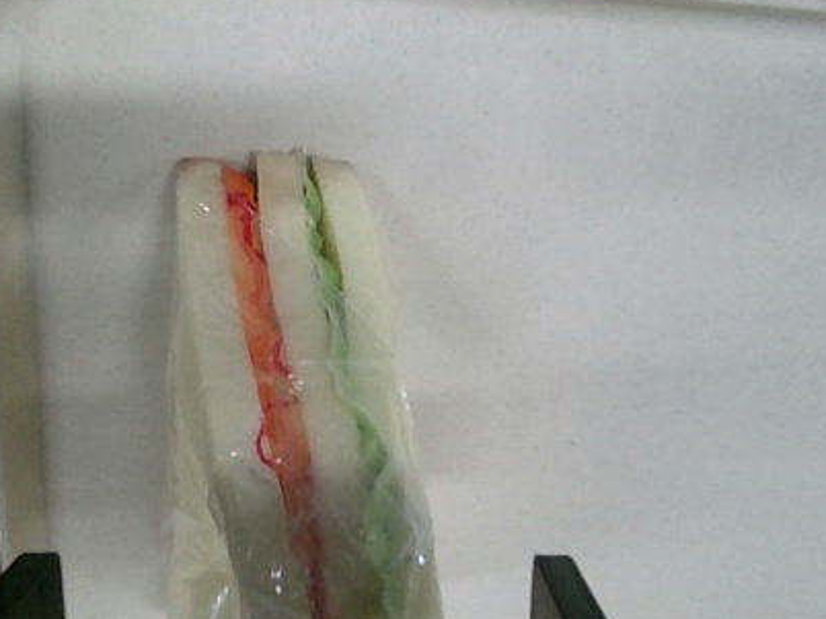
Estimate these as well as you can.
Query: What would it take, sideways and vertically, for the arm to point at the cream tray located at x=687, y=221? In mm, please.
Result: Right: 111 millimeters, then up: 66 millimeters
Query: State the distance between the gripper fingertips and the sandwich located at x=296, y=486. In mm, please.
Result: About 22 millimeters
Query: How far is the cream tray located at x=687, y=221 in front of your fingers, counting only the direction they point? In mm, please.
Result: About 88 millimeters
